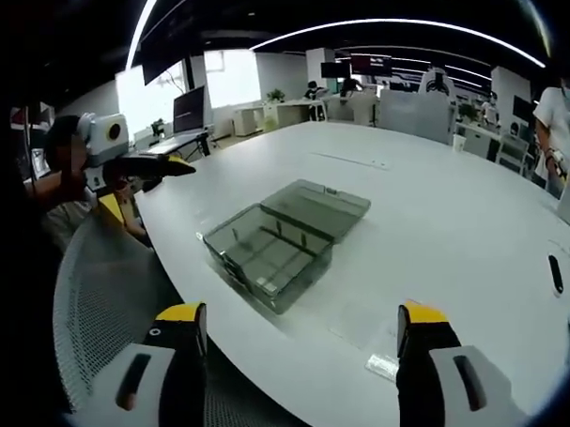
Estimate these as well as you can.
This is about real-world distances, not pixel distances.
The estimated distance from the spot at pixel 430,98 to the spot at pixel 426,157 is 25.1 in.
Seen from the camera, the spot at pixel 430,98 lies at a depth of 32.0 in.
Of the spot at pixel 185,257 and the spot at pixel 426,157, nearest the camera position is the spot at pixel 185,257.
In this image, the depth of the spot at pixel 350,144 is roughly 30.0 in.
